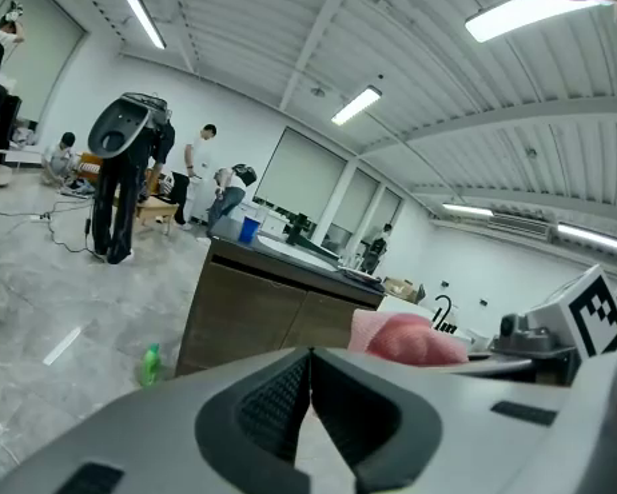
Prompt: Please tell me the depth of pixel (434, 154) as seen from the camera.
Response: Approx. 9.8 ft

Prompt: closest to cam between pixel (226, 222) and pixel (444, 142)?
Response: Pixel (226, 222)

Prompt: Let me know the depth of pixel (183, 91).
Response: Approx. 9.6 ft

